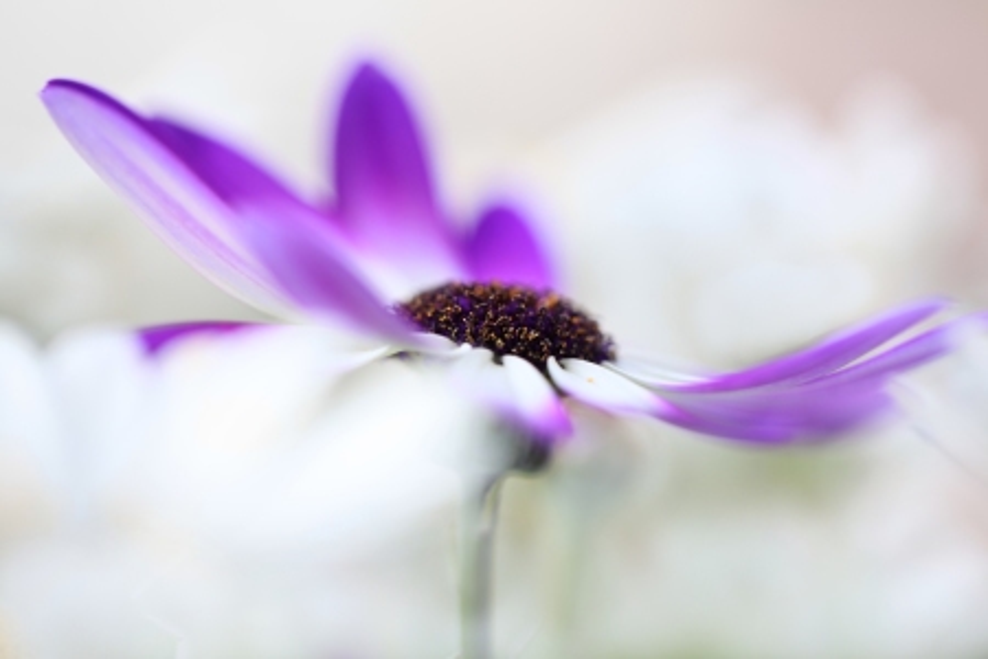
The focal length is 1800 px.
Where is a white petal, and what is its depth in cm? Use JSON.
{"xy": [514, 392], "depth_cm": 9.0}
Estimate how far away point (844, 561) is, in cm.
11.2
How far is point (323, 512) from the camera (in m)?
0.089
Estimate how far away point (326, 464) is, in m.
0.090
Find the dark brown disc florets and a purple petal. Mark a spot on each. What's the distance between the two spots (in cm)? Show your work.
Dark brown disc florets: at (510, 321), depth ≈ 10.5 cm
Purple petal: at (730, 409), depth ≈ 9.0 cm
Difference in the image plane ≈ 1.2 cm
Depth difference = 10.5 - 9.0 = 1.5 cm
Total distance = √(difference in the image plane² + depth difference²) = √(1.2² + 1.5²) = 1.9 cm
